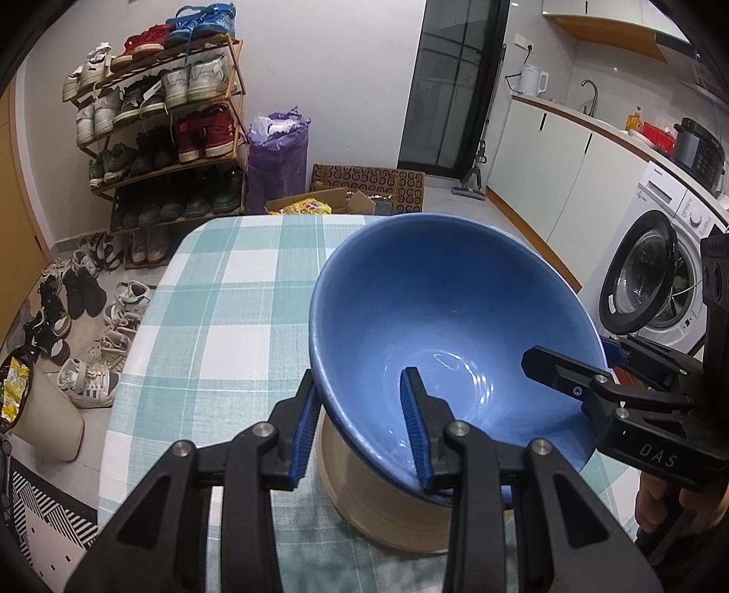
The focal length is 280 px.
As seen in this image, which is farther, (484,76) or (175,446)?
(484,76)

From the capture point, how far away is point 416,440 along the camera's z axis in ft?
0.275

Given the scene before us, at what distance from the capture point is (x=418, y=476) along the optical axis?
0.076m

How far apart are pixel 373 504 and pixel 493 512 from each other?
6.90 inches

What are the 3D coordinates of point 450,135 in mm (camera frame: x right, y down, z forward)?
(623, -1174, 1639)

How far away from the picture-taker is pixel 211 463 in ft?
0.208

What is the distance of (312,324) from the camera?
0.107 m

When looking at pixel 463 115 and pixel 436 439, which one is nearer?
pixel 436 439

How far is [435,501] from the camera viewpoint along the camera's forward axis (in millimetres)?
70

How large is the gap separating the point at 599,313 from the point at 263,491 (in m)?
1.197

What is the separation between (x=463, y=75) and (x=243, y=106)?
1433 millimetres

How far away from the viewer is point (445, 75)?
1307 mm

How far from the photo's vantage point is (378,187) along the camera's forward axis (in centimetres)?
112.6

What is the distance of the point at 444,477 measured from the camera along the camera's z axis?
0.063 m

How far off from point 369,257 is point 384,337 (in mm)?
54

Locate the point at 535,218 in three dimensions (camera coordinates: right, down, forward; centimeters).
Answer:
(107.5, -52.5, 144.2)

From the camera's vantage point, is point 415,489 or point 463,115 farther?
point 463,115

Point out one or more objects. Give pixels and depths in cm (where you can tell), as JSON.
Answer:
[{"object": "large blue bowl", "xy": [456, 319], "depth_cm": 19.9}, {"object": "shoe rack", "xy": [169, 136], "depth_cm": 68.6}, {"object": "cream bowl", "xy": [377, 512], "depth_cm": 17.2}, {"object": "purple bag", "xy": [277, 154], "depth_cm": 71.8}, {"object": "green-and-white checked table", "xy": [228, 319], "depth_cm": 31.1}, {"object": "washing machine", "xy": [651, 282]}]
